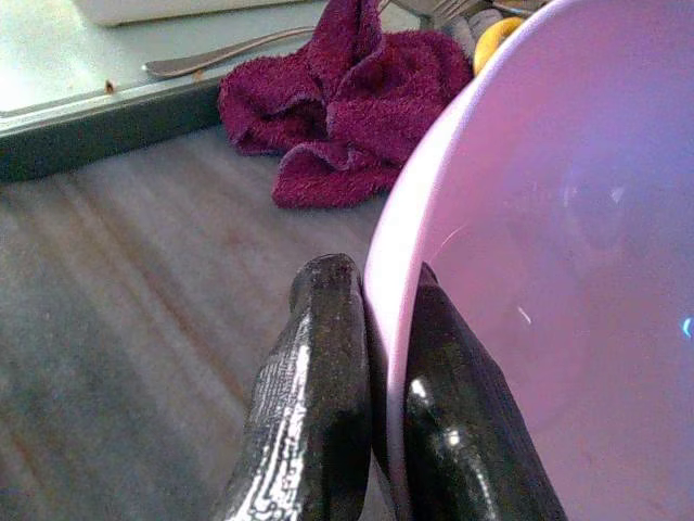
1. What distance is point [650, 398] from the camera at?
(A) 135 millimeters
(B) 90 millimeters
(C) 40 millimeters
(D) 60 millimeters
(A) 135 millimeters
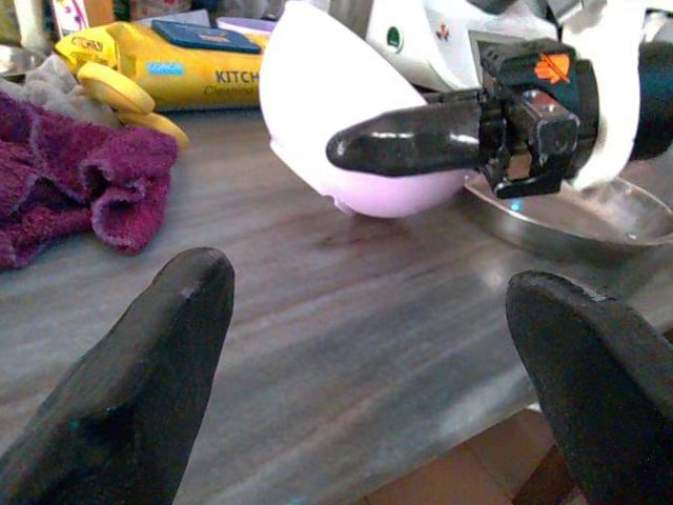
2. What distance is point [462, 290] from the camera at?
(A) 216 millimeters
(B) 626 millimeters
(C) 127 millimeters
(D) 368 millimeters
(A) 216 millimeters
